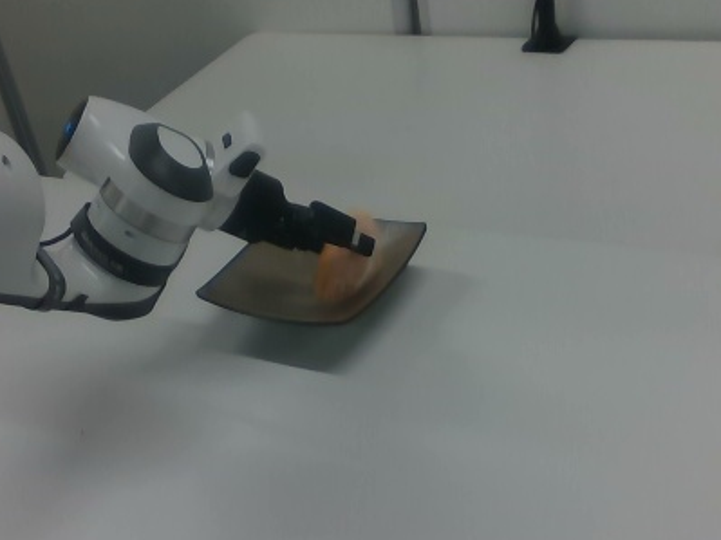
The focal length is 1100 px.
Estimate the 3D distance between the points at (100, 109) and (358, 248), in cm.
32.2
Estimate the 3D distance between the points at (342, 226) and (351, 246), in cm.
3.0
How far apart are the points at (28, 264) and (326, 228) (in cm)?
36.6
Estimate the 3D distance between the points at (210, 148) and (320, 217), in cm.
13.4
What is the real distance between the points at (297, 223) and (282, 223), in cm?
1.6
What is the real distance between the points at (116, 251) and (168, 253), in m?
0.049
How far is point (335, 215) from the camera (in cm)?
114.8
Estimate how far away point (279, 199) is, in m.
1.147
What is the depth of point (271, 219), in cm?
114.3
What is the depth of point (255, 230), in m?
1.144
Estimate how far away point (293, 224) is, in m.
1.155
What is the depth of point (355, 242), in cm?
118.6
